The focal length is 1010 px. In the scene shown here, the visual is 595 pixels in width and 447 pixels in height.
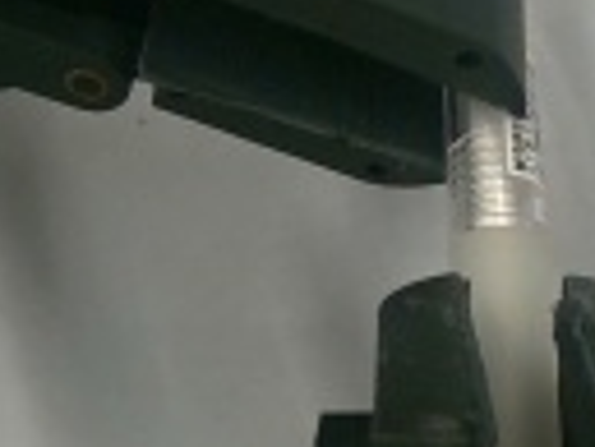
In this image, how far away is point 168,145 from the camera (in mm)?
195

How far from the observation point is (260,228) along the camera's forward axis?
184 mm

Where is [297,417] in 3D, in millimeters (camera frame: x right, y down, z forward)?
(0, 33, 168)

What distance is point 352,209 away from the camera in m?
0.182

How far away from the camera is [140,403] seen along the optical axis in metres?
0.176

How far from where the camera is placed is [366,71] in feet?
0.441

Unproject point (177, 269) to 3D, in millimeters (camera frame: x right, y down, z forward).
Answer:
(-21, 9, 185)

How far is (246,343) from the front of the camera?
6.91 inches

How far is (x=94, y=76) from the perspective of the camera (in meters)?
0.131

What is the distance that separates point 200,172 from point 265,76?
2.58 inches

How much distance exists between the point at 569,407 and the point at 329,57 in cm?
6.3

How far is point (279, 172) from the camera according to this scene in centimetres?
18.8

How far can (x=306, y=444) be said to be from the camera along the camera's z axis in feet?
0.544

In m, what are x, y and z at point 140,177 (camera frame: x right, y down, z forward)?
(-0.028, -0.008, 0.194)
